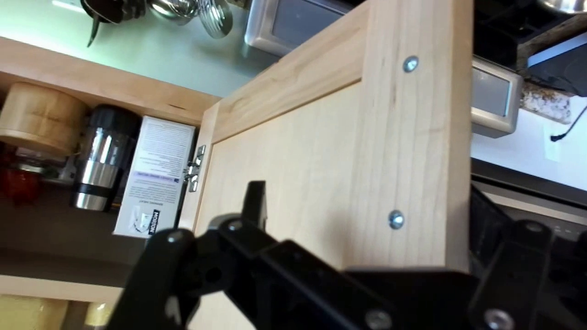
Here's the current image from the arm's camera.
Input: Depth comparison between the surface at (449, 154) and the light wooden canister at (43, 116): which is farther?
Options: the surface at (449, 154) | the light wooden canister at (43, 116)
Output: the light wooden canister at (43, 116)
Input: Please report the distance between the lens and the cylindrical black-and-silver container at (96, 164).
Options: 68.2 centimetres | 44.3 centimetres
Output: 44.3 centimetres
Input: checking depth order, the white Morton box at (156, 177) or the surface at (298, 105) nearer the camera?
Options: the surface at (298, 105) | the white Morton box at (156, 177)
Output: the surface at (298, 105)
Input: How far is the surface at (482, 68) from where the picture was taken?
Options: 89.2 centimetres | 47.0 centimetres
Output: 89.2 centimetres
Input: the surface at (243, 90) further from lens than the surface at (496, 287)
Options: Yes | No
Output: Yes
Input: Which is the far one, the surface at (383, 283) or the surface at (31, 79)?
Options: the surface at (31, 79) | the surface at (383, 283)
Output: the surface at (31, 79)
